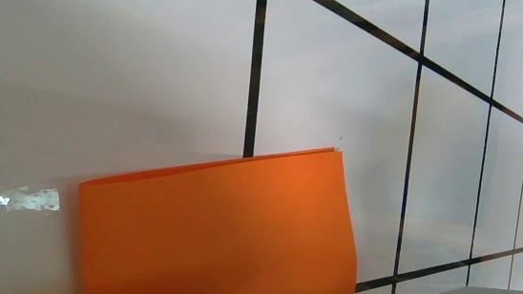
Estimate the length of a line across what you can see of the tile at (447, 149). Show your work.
Real size ≈ 9.5 cm
Opposite edges: (434, 265), (455, 85)
Apparent size = √((455 − 434)² + (265 − 85)²) = 181 px
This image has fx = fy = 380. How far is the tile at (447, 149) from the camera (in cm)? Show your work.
Depth = focal length × real size / apparent size = 380 × 9.5 / 181 = 19.9 cm
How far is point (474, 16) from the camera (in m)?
0.200
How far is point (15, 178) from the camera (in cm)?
7.1
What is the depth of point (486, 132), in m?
0.230
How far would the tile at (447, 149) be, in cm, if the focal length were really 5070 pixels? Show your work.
Depth = focal length × real size / apparent size = 5070 × 9.5 / 181 = 266.1 cm
